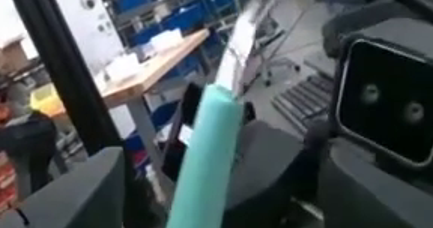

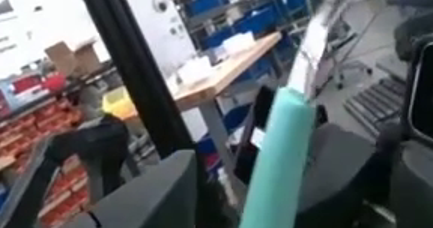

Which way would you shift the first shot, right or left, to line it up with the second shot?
right

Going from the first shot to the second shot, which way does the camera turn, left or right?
left

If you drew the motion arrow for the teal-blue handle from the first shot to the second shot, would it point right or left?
right

